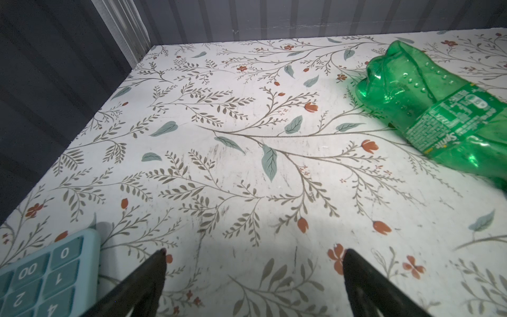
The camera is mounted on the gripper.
Question: Swinging the camera right or left: which one points it more at the green bottle at pixel <449, 118>?
Answer: Right.

Question: Plotting raw top-origin pixel (x, y) centers on a standard y-up chart, which point sits nearer the chart's bottom, the blue calculator at pixel <48, 284> or the green bottle at pixel <449, 118>?
Answer: The green bottle.

Question: To drag a cursor across this photo from the green bottle at pixel <449, 118> to the blue calculator at pixel <48, 284>, which way would you move the mouse, right or left?
Answer: Left.

